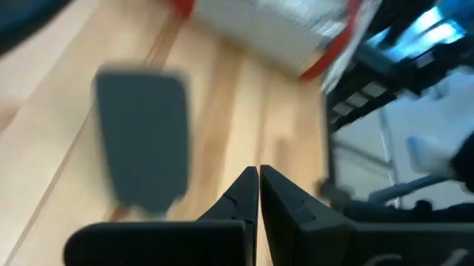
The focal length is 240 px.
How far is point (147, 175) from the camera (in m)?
0.196
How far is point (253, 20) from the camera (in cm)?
28.1
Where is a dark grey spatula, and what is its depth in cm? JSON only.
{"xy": [141, 96], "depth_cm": 19.8}
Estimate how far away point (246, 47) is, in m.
0.323
